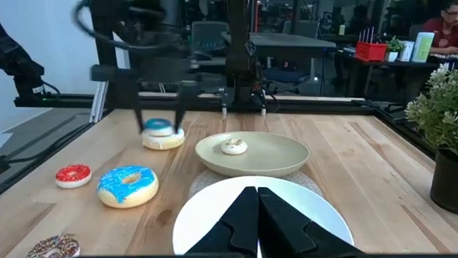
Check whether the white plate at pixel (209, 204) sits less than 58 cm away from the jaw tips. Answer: Yes.
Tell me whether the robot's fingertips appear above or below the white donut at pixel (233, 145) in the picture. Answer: Below.
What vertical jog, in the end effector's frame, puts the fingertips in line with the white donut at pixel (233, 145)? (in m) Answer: Down by 0.111 m.
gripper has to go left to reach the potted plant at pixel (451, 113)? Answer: No.
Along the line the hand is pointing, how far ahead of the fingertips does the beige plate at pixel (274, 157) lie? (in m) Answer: 0.361 m.
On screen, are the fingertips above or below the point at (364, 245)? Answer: Above.
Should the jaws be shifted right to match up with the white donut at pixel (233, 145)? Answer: No.
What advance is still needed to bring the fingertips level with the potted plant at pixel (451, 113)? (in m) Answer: 0.224 m.
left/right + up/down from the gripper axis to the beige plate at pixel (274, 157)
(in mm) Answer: Right by 62 mm, down by 127 mm.
